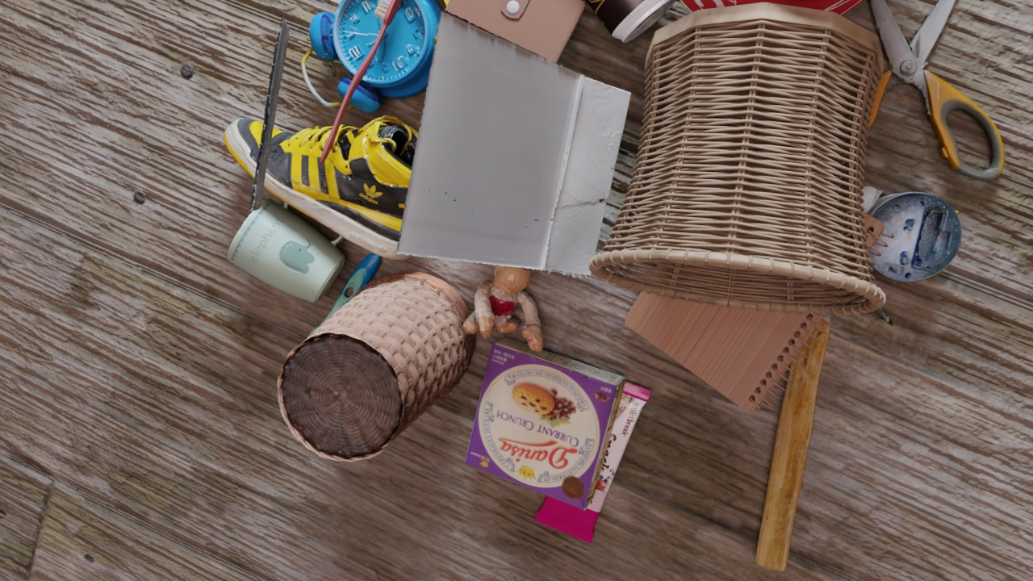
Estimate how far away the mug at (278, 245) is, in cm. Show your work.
Edges: (241, 225), (334, 281)
Physical size ≈ 11.9 cm
Apparent size = √((334 − 241)² + (281 − 225)²) = 109 px
Focal length ≈ 740 px
Distance from the camera = focal length × physical size / apparent size = 740 × 11.9 / 109 = 80.8 cm
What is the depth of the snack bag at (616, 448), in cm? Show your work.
Edges: (628, 381), (566, 534)
Physical size ≈ 18.3 cm
Apparent size = √((628 − 566)² + (534 − 381)²) = 165 px
Distance from the camera = focal length × physical size / apparent size = 740 × 18.3 / 165 = 82.1 cm
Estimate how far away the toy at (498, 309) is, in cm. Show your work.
Edges: (530, 269), (530, 349)
Physical size ≈ 8.4 cm
Apparent size = 349 − 269 = 80 px
Distance from the camera = focal length × physical size / apparent size = 740 × 8.4 / 80 = 77.7 cm
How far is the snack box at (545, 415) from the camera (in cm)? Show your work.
Edges: (561, 356), (525, 487)
Physical size ≈ 14.6 cm
Apparent size = √((561 − 525)² + (487 − 356)²) = 136 px
Distance from the camera = focal length × physical size / apparent size = 740 × 14.6 / 136 = 79.4 cm
